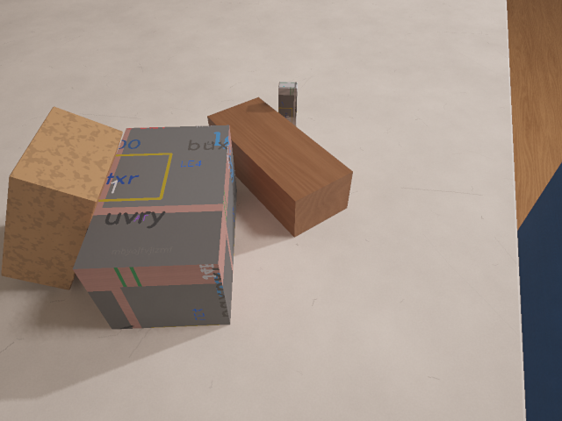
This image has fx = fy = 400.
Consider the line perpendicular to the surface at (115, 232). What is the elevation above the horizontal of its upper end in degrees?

90

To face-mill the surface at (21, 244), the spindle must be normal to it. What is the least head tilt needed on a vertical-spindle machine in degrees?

90

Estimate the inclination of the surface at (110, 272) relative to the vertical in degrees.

1

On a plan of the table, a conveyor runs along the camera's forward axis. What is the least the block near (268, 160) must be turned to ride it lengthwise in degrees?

35

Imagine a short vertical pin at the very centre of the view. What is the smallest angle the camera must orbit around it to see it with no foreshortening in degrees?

47

